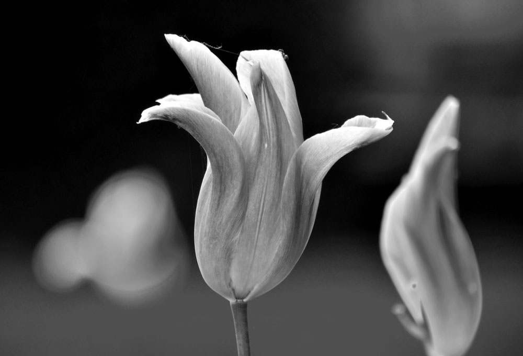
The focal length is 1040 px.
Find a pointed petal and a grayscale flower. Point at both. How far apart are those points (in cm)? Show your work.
Pointed petal: pixel (262, 180), depth ~ 28.1 cm
Grayscale flower: pixel (254, 166), depth ~ 28.2 cm
Offset in the image plane ~ 0.4 cm
Depth offset = 28.2 - 28.1 = 0.1 cm
Straight-line distance = sqrt(offset in the image plane**2 + depth offset**2) = sqrt(0.4**2 + 0.1**2) = 0.4 cm
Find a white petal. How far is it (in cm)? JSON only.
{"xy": [212, 80], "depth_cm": 29.2}
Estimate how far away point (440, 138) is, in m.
0.194
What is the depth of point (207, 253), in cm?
28.7
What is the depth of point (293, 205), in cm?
27.6
